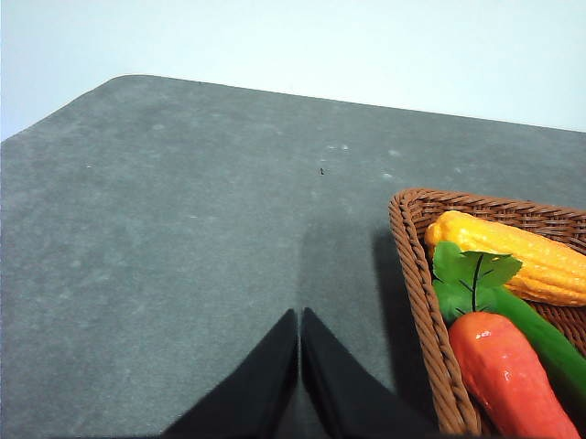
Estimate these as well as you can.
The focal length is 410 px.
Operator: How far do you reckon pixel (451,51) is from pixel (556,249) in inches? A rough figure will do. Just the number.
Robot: 19
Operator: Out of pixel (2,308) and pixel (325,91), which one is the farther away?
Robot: pixel (325,91)
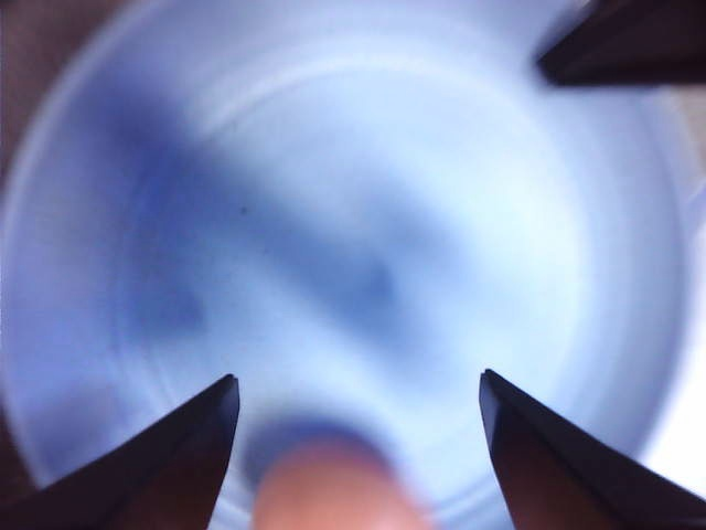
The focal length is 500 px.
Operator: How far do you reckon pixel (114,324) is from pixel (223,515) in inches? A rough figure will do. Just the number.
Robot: 3
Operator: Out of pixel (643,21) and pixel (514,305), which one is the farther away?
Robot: pixel (514,305)
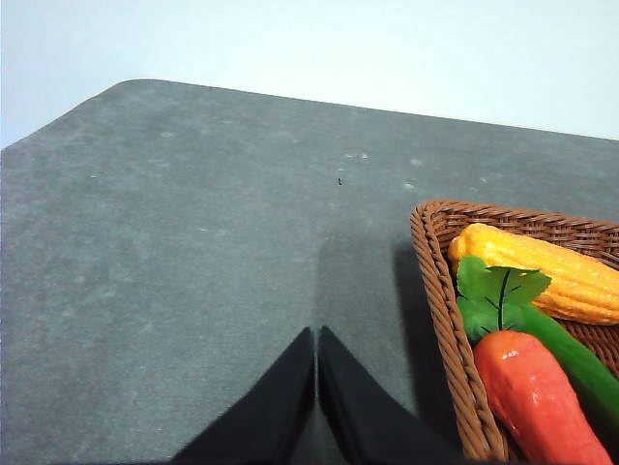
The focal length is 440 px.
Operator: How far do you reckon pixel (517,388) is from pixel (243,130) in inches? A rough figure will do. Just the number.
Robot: 18
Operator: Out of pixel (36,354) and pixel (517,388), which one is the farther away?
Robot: pixel (36,354)
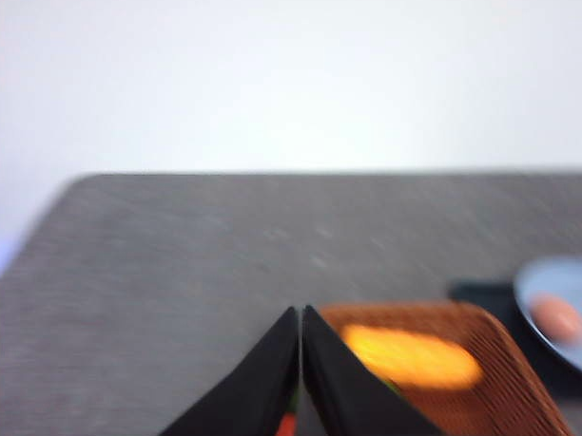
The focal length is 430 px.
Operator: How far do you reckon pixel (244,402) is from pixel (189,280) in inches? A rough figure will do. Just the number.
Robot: 20
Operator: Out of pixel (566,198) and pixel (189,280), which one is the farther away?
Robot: pixel (566,198)
